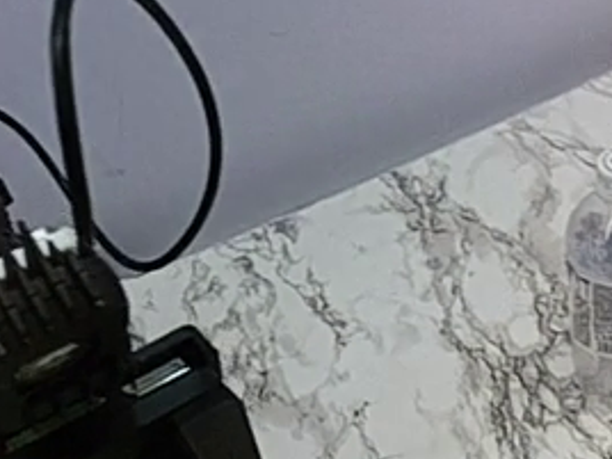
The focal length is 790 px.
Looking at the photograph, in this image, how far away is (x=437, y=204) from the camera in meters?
0.72

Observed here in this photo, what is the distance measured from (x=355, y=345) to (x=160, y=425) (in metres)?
0.42

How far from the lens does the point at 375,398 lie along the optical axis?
0.58 meters

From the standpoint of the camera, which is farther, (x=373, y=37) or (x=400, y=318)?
(x=373, y=37)

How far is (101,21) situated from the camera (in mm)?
660

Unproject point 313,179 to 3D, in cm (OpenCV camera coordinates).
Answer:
(0.8, -5.2, 82.4)

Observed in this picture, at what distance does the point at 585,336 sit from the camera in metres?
0.47

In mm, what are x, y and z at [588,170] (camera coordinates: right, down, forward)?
(260, -50, 695)

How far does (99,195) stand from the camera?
75.6 centimetres

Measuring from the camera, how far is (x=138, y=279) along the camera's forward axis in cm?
75.8

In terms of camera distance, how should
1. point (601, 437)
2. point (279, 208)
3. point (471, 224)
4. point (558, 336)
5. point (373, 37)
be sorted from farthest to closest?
point (279, 208), point (373, 37), point (471, 224), point (558, 336), point (601, 437)

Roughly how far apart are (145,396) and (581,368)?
38.0 centimetres

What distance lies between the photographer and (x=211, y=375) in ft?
0.71

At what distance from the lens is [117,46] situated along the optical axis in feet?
2.23

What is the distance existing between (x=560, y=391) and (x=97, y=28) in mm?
484

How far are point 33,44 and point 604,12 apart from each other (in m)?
0.61

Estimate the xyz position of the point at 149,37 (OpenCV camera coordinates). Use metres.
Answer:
(-0.140, -0.171, 0.683)

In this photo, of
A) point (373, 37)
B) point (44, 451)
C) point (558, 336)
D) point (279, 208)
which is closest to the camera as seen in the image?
point (44, 451)

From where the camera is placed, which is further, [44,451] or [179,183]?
[179,183]

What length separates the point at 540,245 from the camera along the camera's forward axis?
0.65 m

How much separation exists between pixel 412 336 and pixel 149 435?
0.43m

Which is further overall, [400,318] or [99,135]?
[99,135]

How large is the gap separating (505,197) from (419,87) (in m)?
0.17
